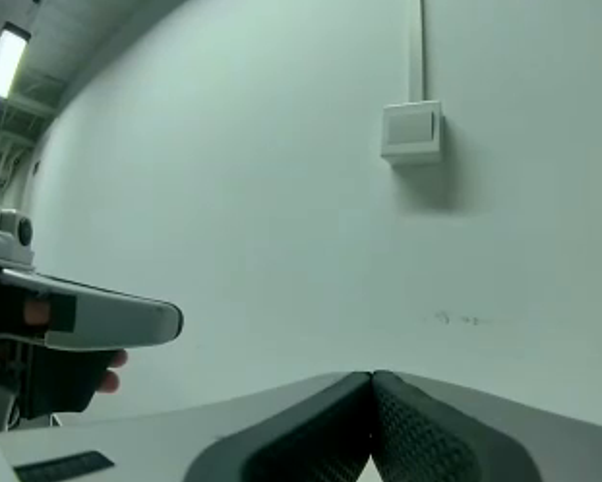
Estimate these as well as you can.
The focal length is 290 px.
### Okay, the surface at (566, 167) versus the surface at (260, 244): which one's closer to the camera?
surface at (566, 167)

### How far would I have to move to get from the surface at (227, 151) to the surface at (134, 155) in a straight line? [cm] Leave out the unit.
52.8

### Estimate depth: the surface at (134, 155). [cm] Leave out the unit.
98.2

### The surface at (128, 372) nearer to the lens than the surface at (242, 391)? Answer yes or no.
No.

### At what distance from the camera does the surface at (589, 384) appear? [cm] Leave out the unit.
23.4

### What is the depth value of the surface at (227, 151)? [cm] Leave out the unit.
66.9

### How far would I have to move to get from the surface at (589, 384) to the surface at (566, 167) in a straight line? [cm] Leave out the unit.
29.5

